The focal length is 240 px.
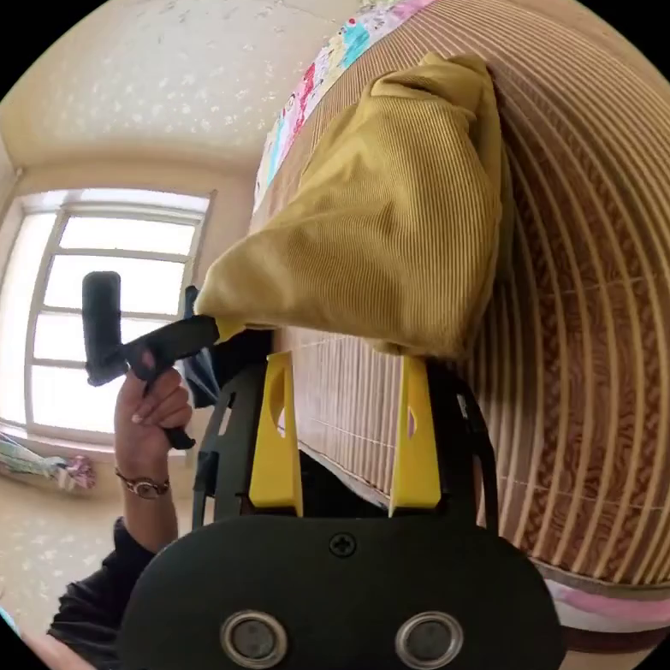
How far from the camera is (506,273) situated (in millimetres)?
103

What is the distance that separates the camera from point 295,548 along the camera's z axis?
0.126 feet

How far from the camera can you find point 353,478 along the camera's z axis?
192 millimetres

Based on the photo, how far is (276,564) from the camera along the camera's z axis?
3.5cm
